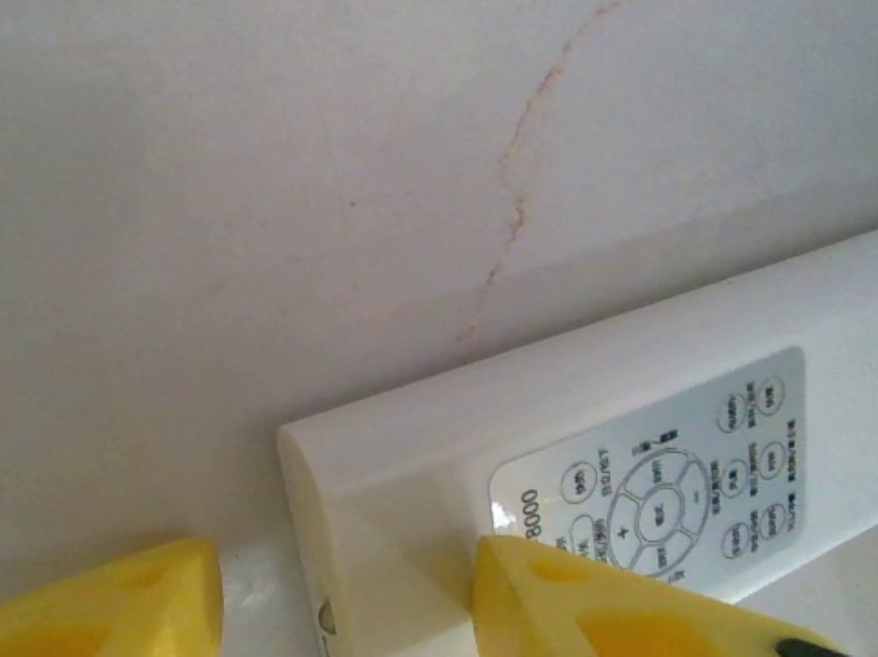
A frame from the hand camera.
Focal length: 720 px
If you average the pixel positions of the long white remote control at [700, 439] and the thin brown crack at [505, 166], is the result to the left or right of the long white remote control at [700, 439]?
left
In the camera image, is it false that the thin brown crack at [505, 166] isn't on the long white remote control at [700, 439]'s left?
yes
